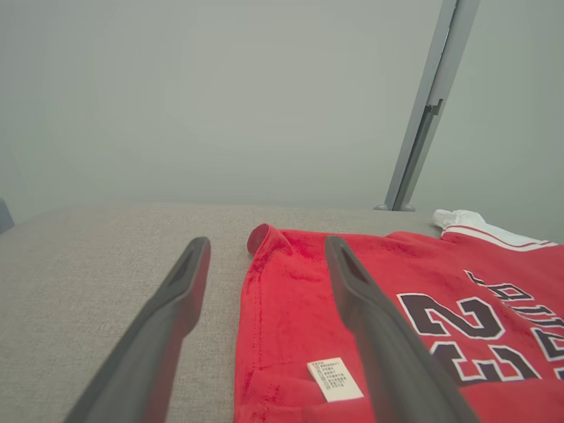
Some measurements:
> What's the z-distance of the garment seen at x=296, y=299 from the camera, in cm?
The garment seen at x=296, y=299 lies at roughly 23.1 centimetres from the camera.
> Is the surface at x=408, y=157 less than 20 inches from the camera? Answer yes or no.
No.
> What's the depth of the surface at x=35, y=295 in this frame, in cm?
Measured from the camera, the surface at x=35, y=295 is 23.9 centimetres away.
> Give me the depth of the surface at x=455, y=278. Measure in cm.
From the lens, the surface at x=455, y=278 is about 27.1 centimetres away.
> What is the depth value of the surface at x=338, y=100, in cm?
The surface at x=338, y=100 is at a depth of 63.0 centimetres.
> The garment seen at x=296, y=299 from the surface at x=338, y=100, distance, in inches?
Taking depth into account, the garment seen at x=296, y=299 and the surface at x=338, y=100 are 20.3 inches apart.
